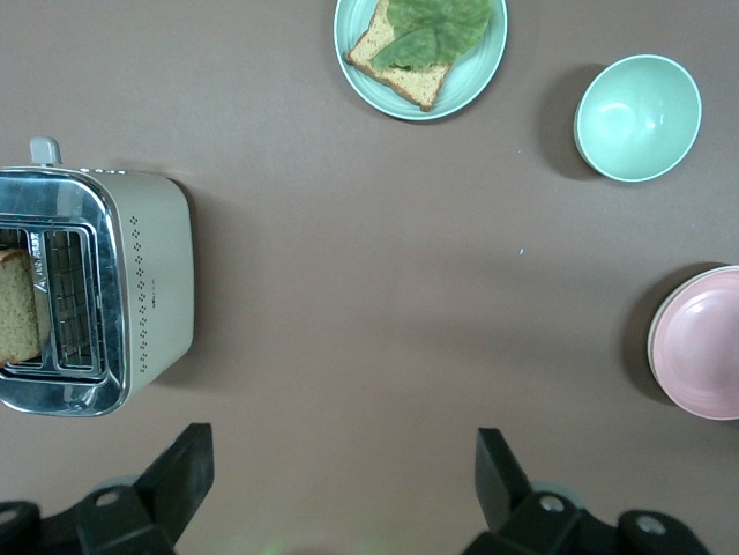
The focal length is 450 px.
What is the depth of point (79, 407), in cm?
46.3
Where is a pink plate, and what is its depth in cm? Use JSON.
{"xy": [704, 341], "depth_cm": 57.4}
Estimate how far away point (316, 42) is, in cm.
53.5
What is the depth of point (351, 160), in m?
0.562
